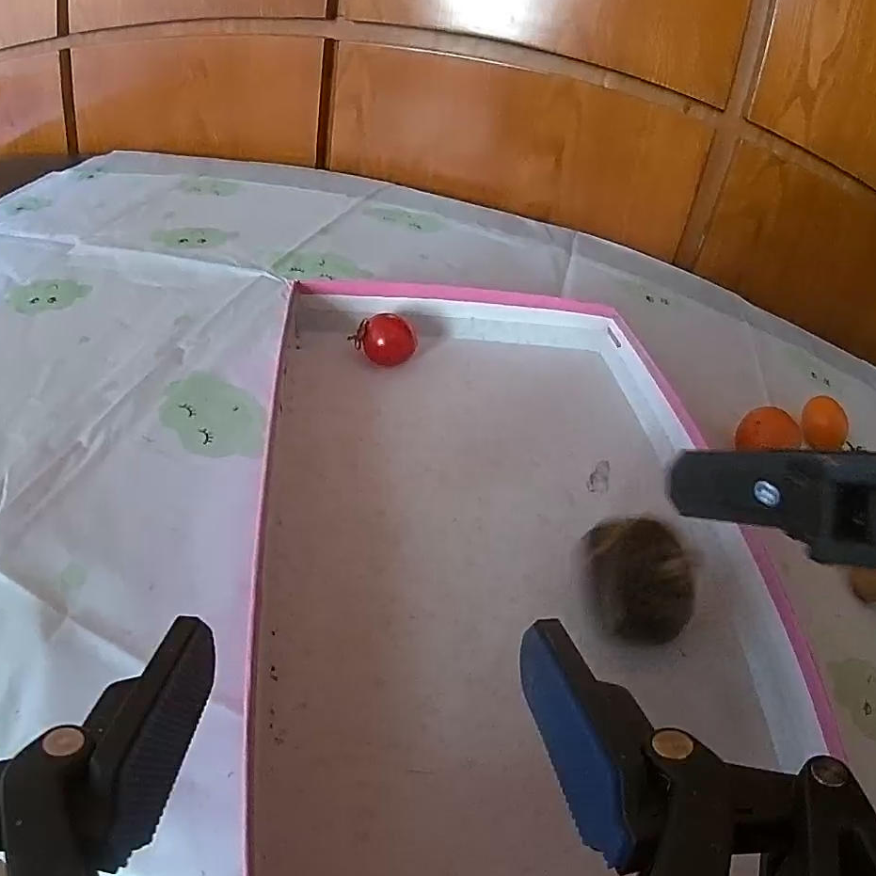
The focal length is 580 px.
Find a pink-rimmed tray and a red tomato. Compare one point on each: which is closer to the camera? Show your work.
Pink-rimmed tray: pixel (414, 851), depth ~ 13.6 cm
Red tomato: pixel (388, 341), depth ~ 27.7 cm
Comparison: 13.6 < 27.7
Closer: pink-rimmed tray
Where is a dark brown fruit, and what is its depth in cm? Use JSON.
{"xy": [639, 565], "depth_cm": 18.1}
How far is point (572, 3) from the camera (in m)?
0.347
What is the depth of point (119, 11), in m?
0.461
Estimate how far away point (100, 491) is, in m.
0.219
